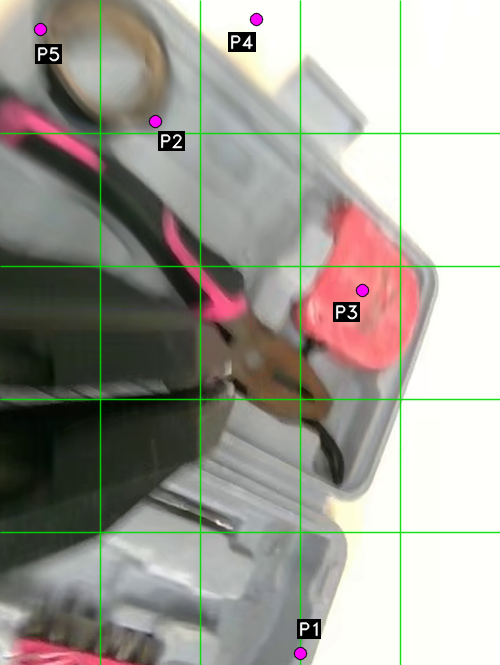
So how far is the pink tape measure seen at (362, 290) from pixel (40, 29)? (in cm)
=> approx. 14.7 cm
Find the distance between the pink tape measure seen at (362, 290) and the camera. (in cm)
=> approx. 22.6 cm
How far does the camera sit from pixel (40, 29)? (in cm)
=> approx. 15.8 cm
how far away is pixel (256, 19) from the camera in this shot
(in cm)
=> approx. 22.1 cm
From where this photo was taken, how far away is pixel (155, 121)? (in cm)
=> approx. 18.6 cm
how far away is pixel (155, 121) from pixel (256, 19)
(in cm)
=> approx. 7.5 cm
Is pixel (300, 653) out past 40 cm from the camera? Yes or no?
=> no
